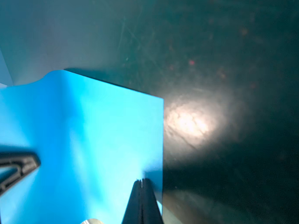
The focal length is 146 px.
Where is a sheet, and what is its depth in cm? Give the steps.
Position in the image: (87, 142)
Edge pixels: (49, 73), (79, 223)
Apparent span = √((79 − 49)² + (223 − 73)²) = 153 px
Actual span ≈ 15.1 cm
Depth = focal length × actual span ÷ apparent span = 146 × 15.1 ÷ 153 = 14.4 cm
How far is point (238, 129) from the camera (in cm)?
4.6
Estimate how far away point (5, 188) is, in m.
0.11
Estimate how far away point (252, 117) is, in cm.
4.3
